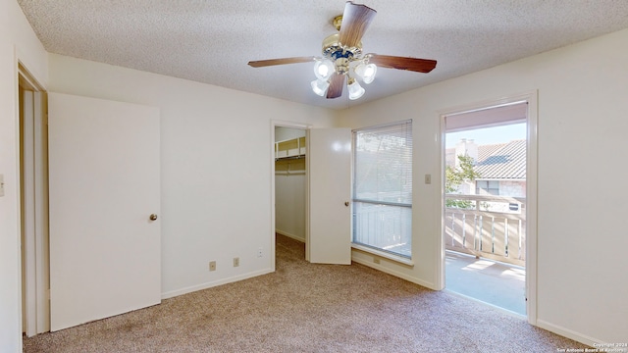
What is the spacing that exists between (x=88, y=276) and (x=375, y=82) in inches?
130

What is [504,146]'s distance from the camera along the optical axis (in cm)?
464

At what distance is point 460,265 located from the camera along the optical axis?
3936mm

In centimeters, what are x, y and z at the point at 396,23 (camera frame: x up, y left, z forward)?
(103, -55, 179)

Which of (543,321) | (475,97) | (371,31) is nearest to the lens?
(371,31)

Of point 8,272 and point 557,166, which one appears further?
point 557,166

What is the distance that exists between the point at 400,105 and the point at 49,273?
3823mm

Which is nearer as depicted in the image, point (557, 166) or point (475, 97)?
point (557, 166)

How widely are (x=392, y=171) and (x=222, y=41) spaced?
8.07 feet

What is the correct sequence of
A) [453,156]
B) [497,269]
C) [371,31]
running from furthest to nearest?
[453,156], [497,269], [371,31]

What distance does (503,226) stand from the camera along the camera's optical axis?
13.2ft

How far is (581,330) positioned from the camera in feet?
6.75

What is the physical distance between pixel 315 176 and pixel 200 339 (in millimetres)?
2347

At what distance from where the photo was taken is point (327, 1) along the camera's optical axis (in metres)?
1.57

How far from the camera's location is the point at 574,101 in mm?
2080

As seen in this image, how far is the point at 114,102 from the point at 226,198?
141cm

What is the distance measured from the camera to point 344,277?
10.9 feet

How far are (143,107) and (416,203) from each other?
305 cm

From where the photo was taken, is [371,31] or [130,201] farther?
[130,201]

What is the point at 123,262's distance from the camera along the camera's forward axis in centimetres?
244

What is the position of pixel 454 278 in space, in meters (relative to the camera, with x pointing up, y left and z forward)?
(-1.30, -1.79, 3.41)

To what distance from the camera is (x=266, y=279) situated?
323cm

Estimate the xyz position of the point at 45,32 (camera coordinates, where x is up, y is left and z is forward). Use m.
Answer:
(1.03, 1.92, 1.92)
